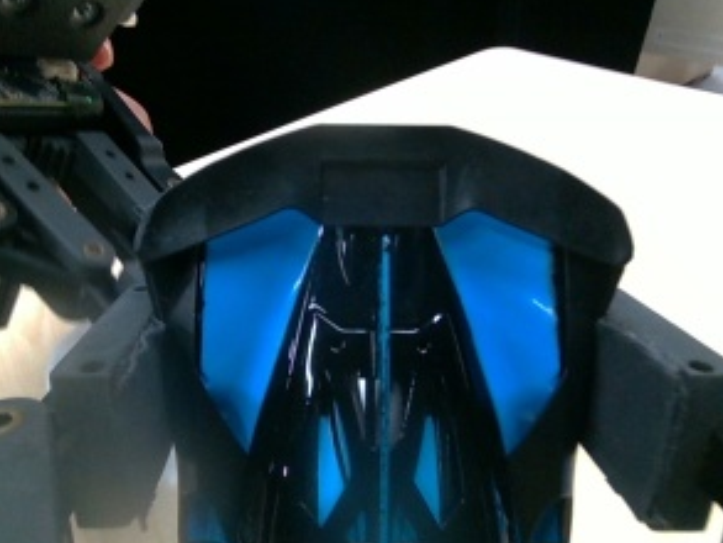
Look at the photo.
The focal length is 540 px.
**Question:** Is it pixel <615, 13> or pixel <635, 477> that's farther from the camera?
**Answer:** Pixel <615, 13>

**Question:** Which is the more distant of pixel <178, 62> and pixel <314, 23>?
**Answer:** Pixel <314, 23>

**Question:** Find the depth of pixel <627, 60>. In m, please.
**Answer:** 1.253 m

